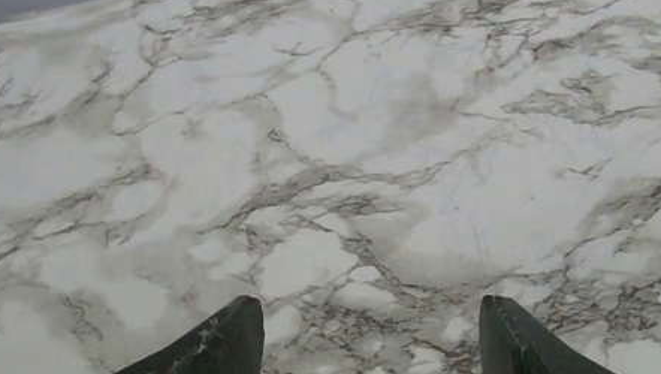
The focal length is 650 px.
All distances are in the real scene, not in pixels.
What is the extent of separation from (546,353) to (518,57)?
351mm

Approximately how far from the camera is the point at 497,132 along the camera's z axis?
39.5 centimetres

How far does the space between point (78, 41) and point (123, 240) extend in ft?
0.613

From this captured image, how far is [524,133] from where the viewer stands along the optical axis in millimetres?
390

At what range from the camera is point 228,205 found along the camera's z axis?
0.415 metres

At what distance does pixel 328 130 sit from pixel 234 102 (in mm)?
74

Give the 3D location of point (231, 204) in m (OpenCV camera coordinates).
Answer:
(-0.061, 0.011, 0.415)

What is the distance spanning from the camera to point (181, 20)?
1.672 feet

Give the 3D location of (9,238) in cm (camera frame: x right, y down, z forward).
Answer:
(-20.6, 3.4, 44.1)

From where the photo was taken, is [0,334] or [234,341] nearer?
[234,341]

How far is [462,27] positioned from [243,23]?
0.532ft

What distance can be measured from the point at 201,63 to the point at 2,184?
0.517 ft

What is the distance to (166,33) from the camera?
0.505 meters

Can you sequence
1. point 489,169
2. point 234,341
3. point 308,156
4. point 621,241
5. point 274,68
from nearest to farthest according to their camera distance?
point 234,341, point 621,241, point 489,169, point 308,156, point 274,68

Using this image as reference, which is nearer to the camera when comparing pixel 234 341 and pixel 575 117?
pixel 234 341

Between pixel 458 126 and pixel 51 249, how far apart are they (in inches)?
10.59

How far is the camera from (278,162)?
422 millimetres

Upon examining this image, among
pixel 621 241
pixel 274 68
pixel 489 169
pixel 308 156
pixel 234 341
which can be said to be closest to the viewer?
pixel 234 341

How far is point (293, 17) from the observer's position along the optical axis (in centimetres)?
48.5

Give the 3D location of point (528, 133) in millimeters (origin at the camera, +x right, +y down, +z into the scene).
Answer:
(122, -33, 390)

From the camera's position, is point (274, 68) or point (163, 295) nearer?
point (163, 295)

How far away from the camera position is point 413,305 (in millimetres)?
352

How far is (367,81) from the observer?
17.28 inches
